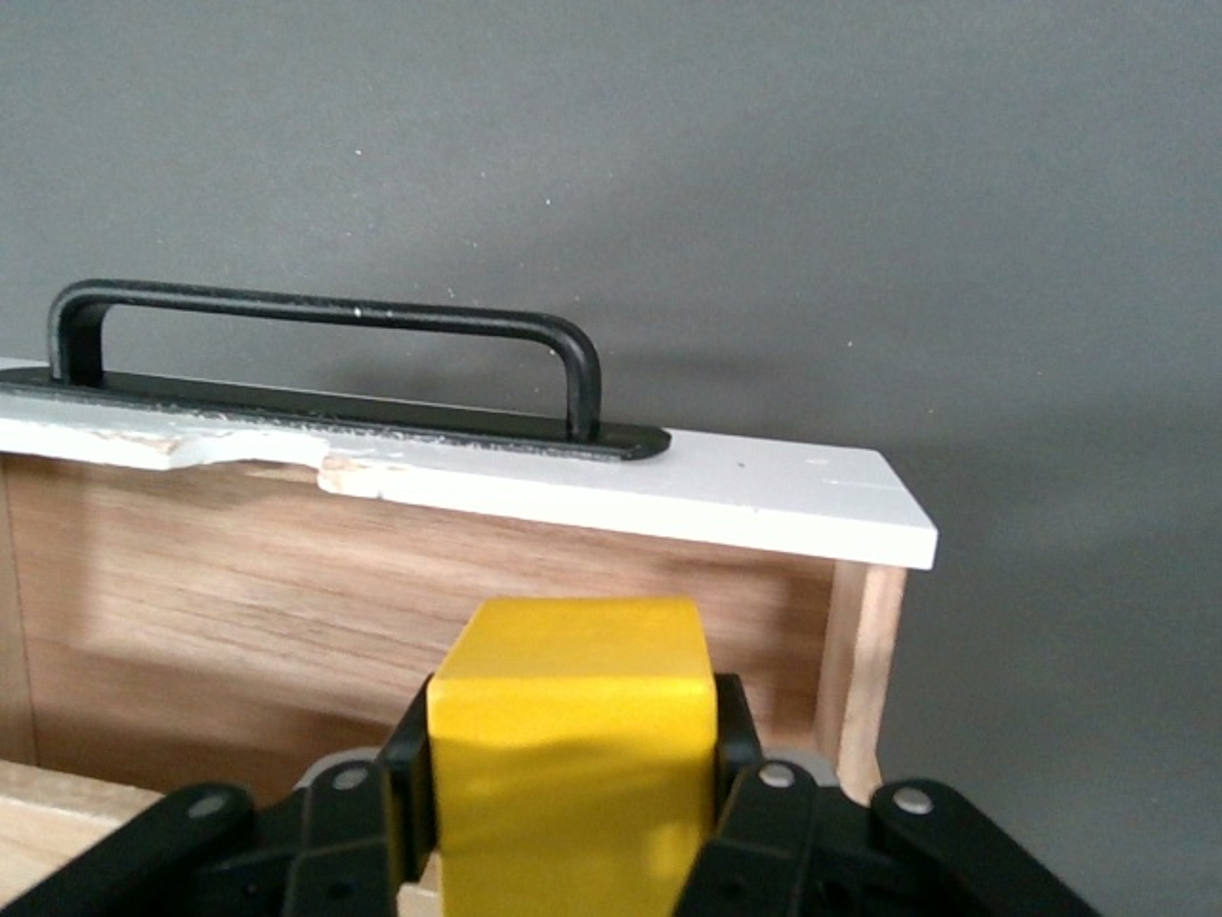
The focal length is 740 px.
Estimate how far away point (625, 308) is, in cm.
33.4
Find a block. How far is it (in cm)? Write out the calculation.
Location: (569, 705)
Endpoints: (432, 757), (713, 757)
Apparent size = 713 - 432 = 281 px
Actual size ≈ 4.8 cm
Depth = focal length × actual size / apparent size = 740 × 4.8 / 281 = 12.6 cm
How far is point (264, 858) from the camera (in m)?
0.10
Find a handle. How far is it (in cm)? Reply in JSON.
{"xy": [79, 310], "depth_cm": 20.8}
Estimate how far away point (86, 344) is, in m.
0.21
